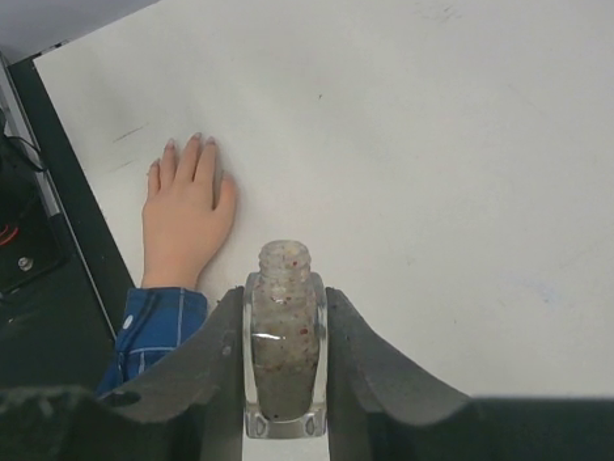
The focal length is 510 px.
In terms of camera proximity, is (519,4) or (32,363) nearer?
(32,363)

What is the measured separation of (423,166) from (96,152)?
36.2 centimetres

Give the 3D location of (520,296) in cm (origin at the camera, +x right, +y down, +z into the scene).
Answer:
(18.4, 5.7, 44.3)

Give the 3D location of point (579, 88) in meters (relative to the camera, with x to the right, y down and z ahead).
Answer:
(0.292, -0.152, 0.555)

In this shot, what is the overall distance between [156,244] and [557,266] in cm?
35.7

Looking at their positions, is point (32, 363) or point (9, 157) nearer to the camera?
point (32, 363)

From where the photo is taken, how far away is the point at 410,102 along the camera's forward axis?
1.869 ft

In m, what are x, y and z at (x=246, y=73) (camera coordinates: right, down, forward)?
(-0.073, -0.189, 0.619)

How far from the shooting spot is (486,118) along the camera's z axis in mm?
548

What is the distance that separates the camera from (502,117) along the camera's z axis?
0.546m

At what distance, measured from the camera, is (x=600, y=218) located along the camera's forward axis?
47.4cm

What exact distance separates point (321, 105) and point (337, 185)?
0.113 m

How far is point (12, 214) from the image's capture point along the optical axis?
50.9 centimetres

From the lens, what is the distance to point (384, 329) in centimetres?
43.8

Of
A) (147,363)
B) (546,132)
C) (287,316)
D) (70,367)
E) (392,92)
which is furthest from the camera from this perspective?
(392,92)

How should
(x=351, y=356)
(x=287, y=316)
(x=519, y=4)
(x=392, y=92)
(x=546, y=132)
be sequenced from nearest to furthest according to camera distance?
(x=351, y=356)
(x=287, y=316)
(x=546, y=132)
(x=392, y=92)
(x=519, y=4)

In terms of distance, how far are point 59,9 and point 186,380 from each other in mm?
808

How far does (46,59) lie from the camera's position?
2.205ft

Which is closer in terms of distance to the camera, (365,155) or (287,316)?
(287,316)

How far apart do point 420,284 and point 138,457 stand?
427 mm

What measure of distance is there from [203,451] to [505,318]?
407 mm

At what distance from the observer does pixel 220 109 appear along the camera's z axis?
591 mm

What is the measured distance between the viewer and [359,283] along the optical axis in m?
0.463
